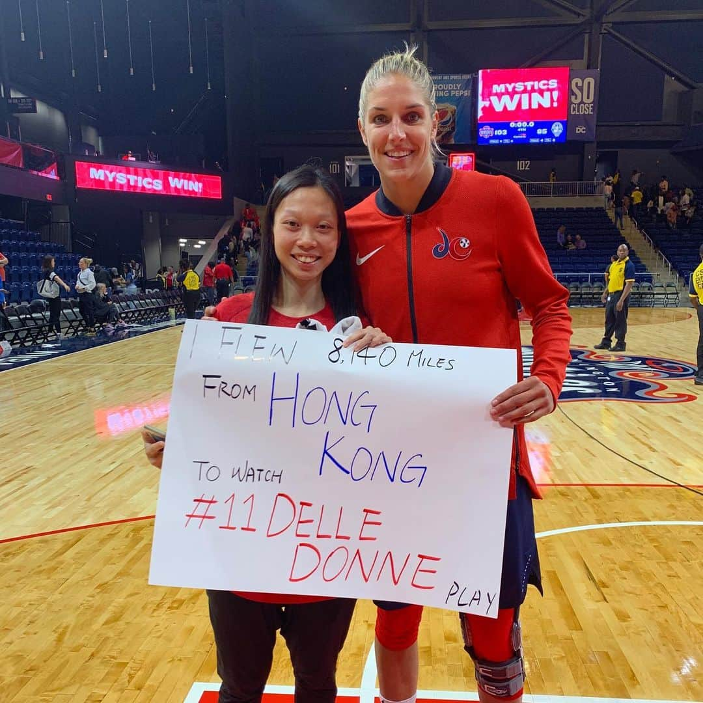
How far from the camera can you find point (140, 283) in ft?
54.5

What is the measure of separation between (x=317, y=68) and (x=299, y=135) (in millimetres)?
2211

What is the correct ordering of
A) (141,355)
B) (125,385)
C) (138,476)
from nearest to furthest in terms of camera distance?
(138,476) < (125,385) < (141,355)

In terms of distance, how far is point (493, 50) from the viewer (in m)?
19.6

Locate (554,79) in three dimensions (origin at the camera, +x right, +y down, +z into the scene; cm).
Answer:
(599, -805, 1755)

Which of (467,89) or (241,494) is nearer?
(241,494)

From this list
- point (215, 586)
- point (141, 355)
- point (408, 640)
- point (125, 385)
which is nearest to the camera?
point (215, 586)

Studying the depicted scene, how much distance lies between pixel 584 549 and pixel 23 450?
3.62 metres

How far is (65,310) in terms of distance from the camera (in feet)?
36.6

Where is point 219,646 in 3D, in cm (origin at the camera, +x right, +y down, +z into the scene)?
(-26, 59, 119)

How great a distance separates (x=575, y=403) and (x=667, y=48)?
64.0 feet

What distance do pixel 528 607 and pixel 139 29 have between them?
19.0 meters

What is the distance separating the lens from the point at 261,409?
1174 millimetres

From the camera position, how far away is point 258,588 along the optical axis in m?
1.13

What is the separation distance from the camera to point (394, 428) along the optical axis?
1159 mm

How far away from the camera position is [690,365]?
680 centimetres

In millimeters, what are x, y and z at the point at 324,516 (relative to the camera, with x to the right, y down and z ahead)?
(-53, 322, 1159)

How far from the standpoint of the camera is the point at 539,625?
79.1 inches

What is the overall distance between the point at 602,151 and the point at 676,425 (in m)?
18.8

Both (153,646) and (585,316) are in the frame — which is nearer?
(153,646)

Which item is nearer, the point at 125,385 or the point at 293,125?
the point at 125,385

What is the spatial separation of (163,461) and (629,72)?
22.9 m

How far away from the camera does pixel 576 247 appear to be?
17328 millimetres
